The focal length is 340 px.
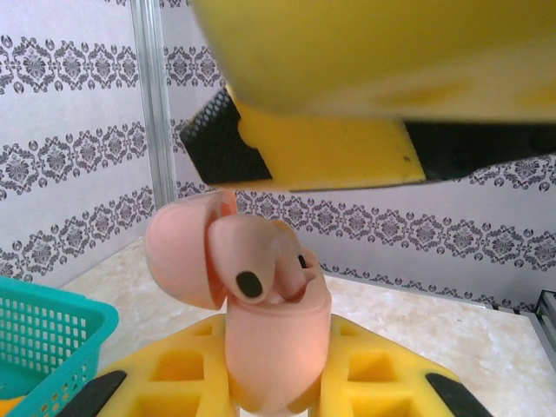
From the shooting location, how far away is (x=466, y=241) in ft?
1.879

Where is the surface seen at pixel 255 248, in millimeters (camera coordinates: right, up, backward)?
(-3, -7, -66)

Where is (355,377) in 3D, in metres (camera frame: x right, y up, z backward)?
(0.019, -0.038, -0.078)

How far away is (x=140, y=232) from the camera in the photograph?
72.1 centimetres

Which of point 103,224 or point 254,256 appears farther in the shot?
point 103,224

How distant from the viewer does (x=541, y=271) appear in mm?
546

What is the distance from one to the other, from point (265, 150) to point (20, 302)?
0.428 metres

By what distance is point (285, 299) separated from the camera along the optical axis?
73 millimetres

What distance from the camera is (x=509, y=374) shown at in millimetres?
402

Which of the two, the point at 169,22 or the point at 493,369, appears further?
the point at 169,22

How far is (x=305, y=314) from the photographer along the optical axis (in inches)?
2.69

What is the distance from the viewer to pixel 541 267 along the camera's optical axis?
54.4 centimetres

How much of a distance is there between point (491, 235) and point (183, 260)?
0.617 m

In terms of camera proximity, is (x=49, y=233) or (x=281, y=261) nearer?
(x=281, y=261)

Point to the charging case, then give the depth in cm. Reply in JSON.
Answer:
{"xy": [274, 339], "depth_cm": 6.8}

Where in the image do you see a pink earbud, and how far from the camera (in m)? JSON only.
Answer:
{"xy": [248, 265], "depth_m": 0.065}

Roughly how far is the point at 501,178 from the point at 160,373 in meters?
0.591

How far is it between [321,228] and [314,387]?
59.9 cm

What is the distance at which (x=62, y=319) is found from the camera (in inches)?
14.26
